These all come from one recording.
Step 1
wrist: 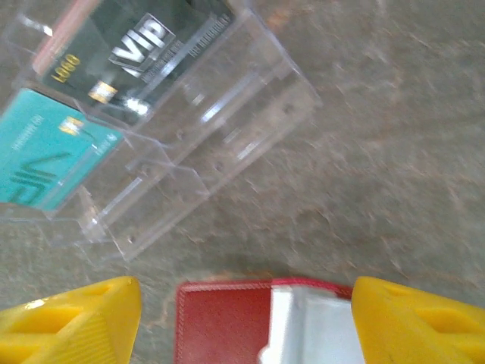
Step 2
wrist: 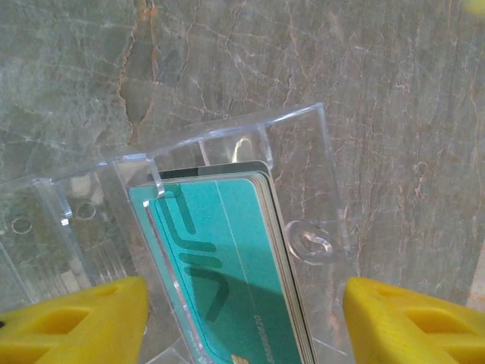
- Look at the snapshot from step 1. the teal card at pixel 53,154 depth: 6.8 inches
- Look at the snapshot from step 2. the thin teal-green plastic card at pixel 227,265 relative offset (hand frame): Left: 0.2 inches, then up: 0.3 inches, then forward: 0.1 inches
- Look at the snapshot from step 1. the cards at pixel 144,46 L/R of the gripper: Left
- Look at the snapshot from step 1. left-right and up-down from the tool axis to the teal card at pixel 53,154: Left: 4.4 inches, then up: 0.4 inches
